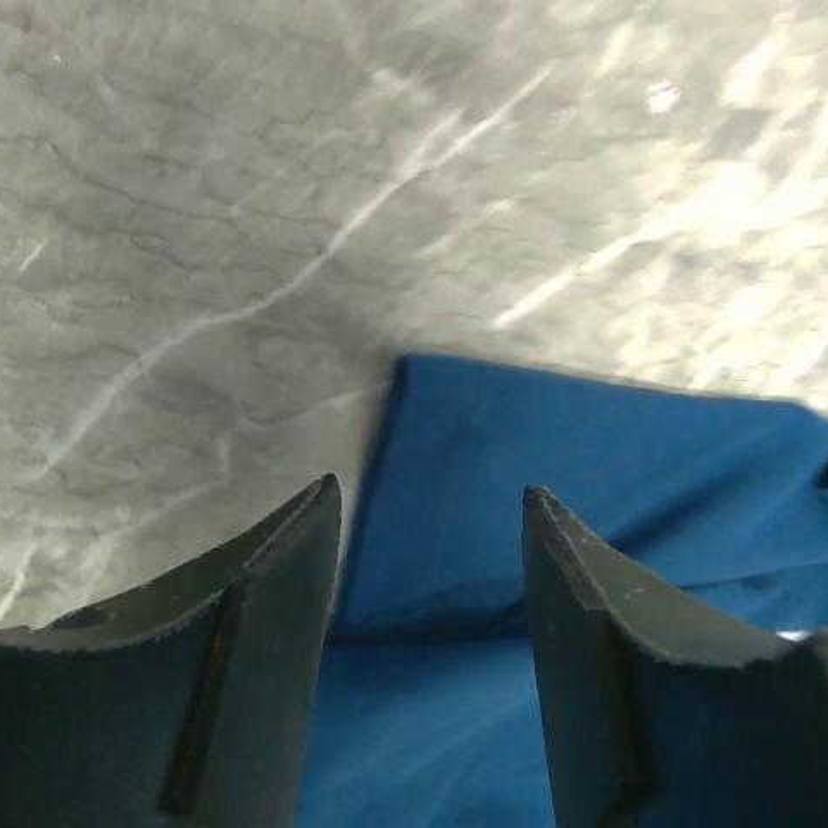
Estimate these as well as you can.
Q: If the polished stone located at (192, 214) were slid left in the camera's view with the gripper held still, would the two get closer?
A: no
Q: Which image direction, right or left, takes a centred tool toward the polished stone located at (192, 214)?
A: left
